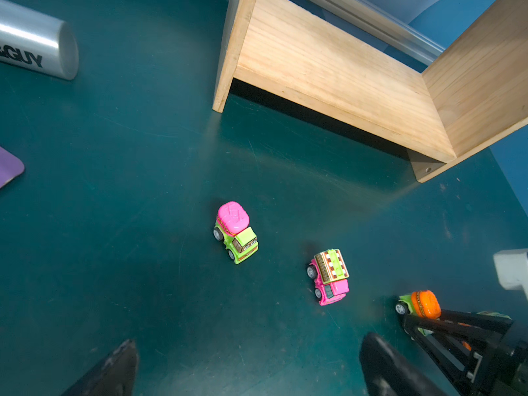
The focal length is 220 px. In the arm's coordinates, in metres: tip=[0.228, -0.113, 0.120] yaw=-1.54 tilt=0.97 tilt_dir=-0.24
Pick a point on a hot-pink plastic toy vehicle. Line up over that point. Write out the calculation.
Hot-pink plastic toy vehicle: at (328, 273)
Where the gripper would land: (197, 342)
Gap right in the image: about 0.119 m
Gap up in the image: about 0.055 m
Image right, in the arm's axes = (cos(yaw), sin(yaw)) = (cos(-1.54), sin(-1.54)) = (0.031, -1.000)
Image up, in the arm's axes = (-sin(yaw), cos(yaw)) = (1.000, 0.031)
Move = gap right * image right + gap up * image up = 0.119 * (0.031, -1.000) + 0.055 * (1.000, 0.031) = (0.059, -0.117) m
New position = tip + move = (0.228, -0.113) + (0.059, -0.117) = (0.287, -0.230) m
Distance to move = sqrt(0.059^2 + (-0.117)^2) = 0.131 m
Lined up before the move (within 0.02 m)? 0.131 >= 0.02, so no
